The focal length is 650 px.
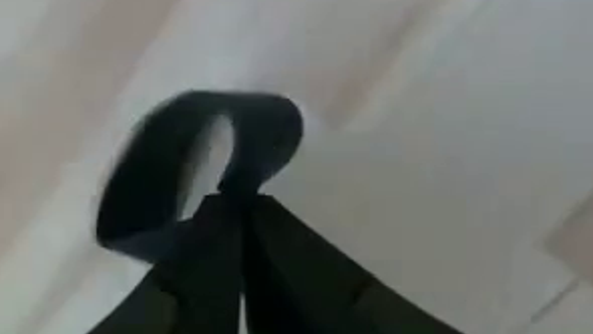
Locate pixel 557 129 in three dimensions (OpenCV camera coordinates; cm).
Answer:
(4.8, -0.7, 13.3)

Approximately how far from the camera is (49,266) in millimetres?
151

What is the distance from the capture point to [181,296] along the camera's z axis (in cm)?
7.0

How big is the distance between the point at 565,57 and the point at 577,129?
0.54 inches

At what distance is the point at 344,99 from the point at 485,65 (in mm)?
27

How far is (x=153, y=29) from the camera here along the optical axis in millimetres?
140

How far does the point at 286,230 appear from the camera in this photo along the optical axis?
0.091m

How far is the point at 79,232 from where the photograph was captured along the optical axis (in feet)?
0.489

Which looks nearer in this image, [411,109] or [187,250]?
[187,250]

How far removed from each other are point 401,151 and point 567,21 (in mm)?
39

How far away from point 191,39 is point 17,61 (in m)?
0.044

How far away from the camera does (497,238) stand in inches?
5.43

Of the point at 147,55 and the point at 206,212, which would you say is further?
the point at 147,55

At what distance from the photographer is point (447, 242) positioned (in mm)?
139

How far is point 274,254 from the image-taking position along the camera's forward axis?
3.27 inches

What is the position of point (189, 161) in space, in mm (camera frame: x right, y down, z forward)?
(-24, -1, 142)

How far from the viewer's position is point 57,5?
0.142 metres

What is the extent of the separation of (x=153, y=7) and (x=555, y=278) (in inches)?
3.83

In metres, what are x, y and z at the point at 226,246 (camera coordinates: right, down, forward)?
(-0.009, 0.010, 0.084)

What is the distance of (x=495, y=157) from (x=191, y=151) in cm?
6.1

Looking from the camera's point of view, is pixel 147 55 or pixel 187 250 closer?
pixel 187 250
